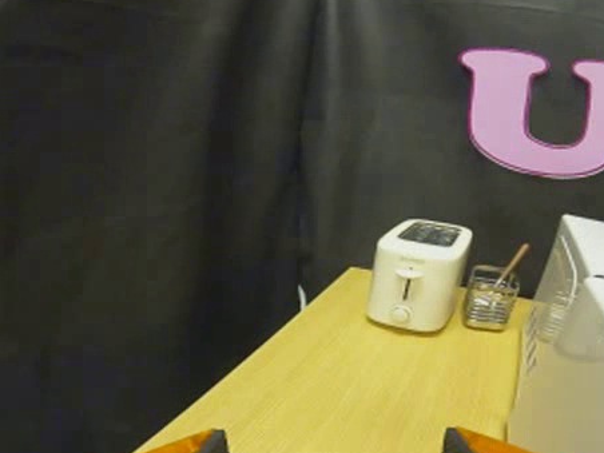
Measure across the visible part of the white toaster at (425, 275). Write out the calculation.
Real size ≈ 12.8 cm
Edges: (373, 264), (460, 283)
Size in the image = √((460 - 373)² + (283 - 264)²) = 89 px
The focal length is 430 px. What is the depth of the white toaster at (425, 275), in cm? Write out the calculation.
Depth = focal length × real size / size in the image = 430 × 12.8 / 89 = 61.8 cm
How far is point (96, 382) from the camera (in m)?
0.503
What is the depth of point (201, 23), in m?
0.491
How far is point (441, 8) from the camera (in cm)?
61.2
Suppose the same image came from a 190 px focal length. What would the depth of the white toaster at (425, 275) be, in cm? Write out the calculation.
Depth = focal length × real size / size in the image = 190 × 12.8 / 89 = 27.3 cm
